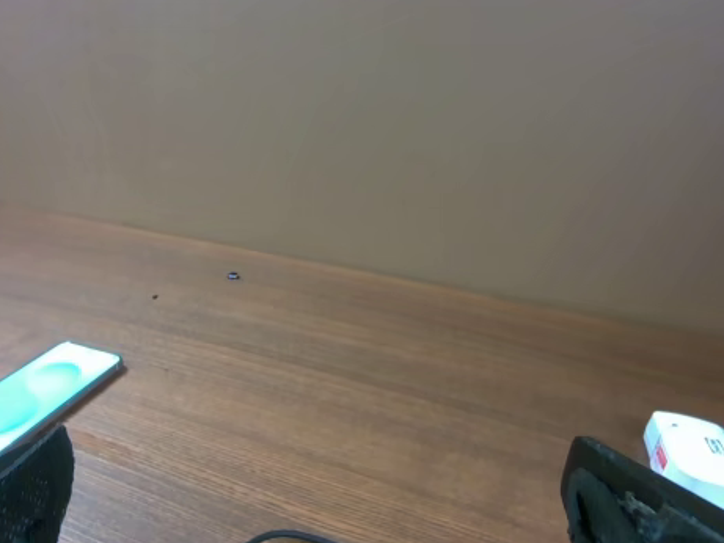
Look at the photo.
| range to the point at 569,399 | 44.4 cm |
| distance camera to the point at 698,160 | 51.8 cm |
| farther object (the point at 661,68 | the point at 66,380) | The point at 661,68 |
| distance from camera to the point at 321,490 | 32.5 cm |
| true distance the point at 438,322 to the point at 365,281 | 11.8 cm |
